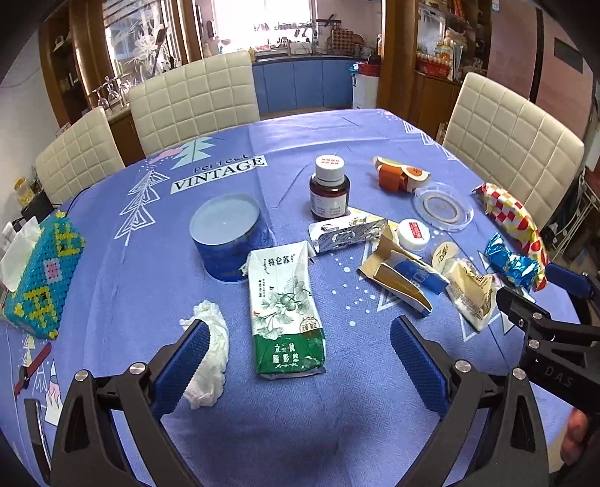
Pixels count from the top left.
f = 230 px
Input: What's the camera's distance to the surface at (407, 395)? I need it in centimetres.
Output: 14.7 centimetres
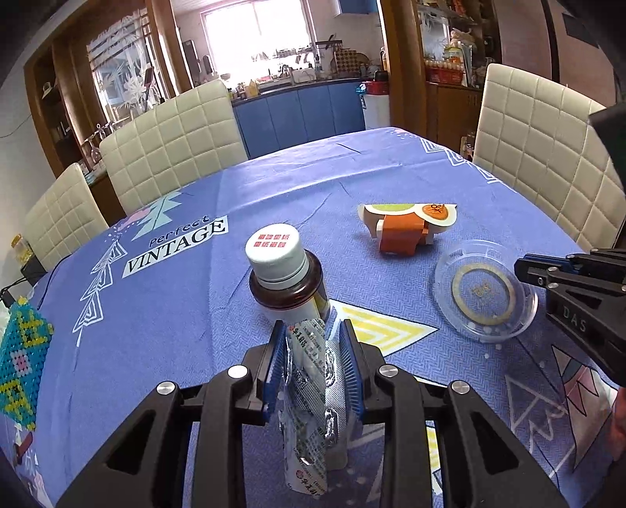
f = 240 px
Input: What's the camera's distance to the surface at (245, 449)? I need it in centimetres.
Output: 10.9 centimetres
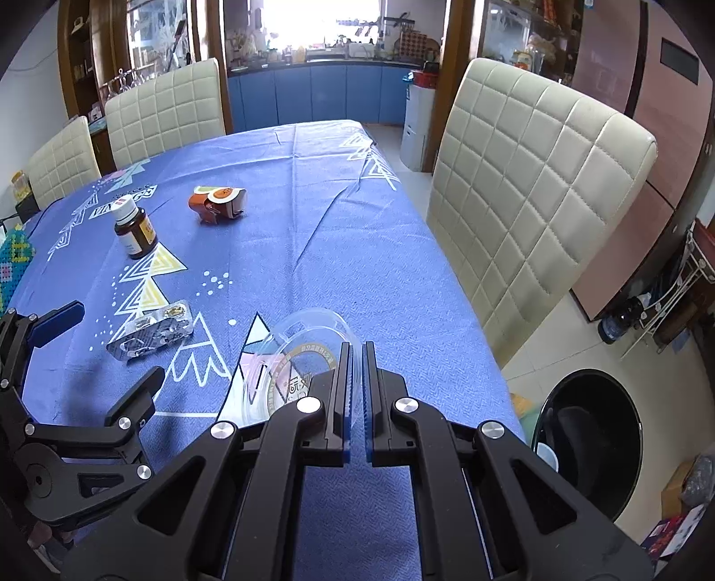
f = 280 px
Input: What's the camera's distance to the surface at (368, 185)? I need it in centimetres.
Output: 33.6 centimetres
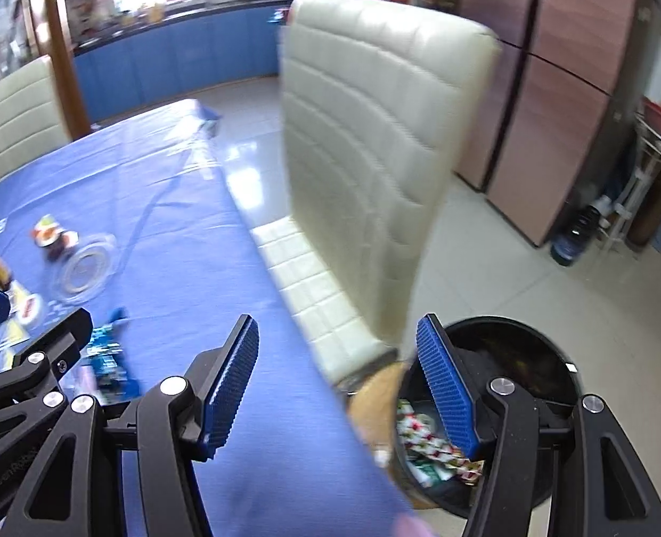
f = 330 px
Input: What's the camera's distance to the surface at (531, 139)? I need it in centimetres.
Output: 112.1 centimetres
